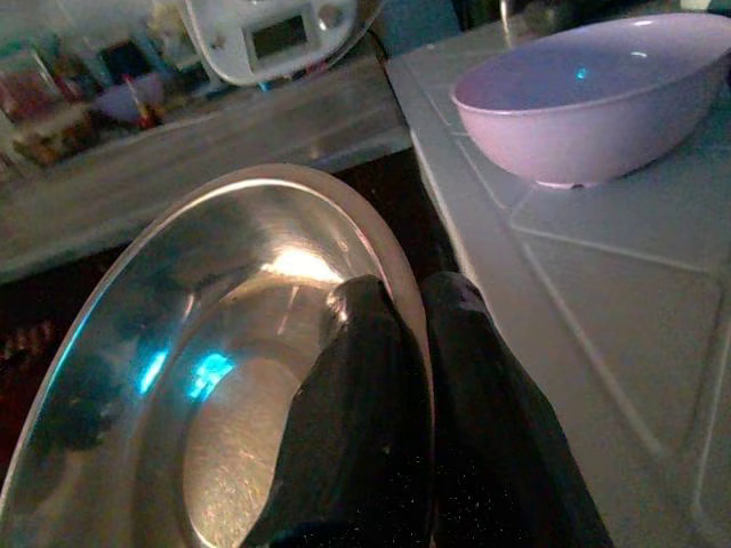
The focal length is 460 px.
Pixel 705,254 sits 17.9cm from the camera.
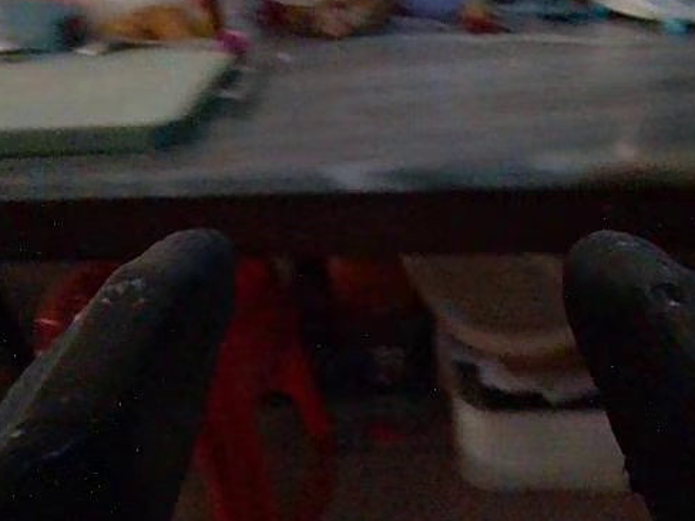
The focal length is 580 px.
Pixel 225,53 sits 55.9cm from the camera.
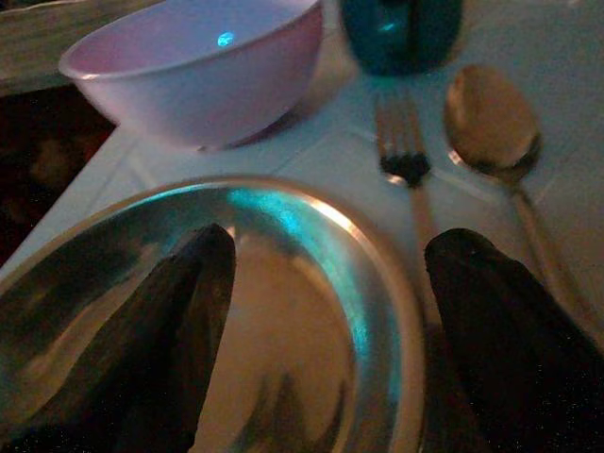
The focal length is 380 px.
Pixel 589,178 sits 14.8cm from the camera.
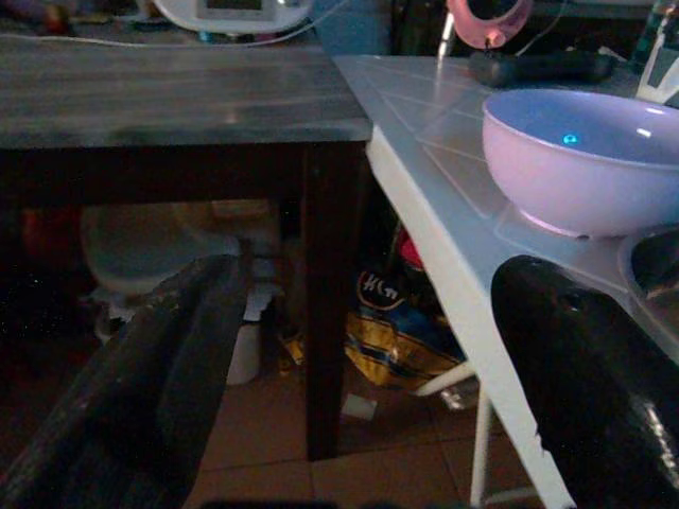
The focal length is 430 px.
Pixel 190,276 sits 8.2cm from the camera.
